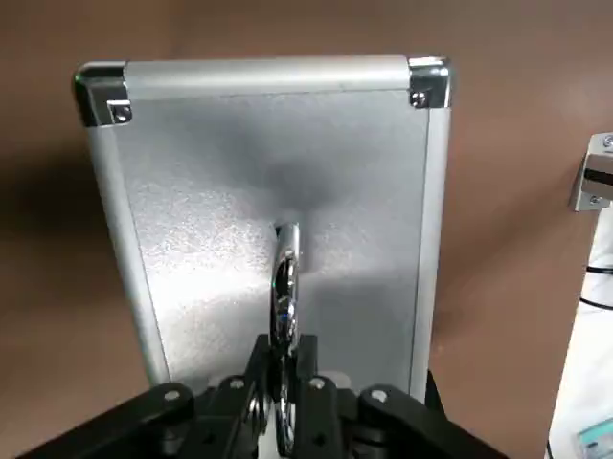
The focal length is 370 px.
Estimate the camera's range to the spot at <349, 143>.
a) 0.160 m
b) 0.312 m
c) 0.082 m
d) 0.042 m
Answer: a
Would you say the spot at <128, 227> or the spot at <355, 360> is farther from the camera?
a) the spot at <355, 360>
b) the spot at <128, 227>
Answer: a
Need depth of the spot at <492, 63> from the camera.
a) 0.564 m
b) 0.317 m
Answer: b
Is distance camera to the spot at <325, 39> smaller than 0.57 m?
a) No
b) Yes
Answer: b
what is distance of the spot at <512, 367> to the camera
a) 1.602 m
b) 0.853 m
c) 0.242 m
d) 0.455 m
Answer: d
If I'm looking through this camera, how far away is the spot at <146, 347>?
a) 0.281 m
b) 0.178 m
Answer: b
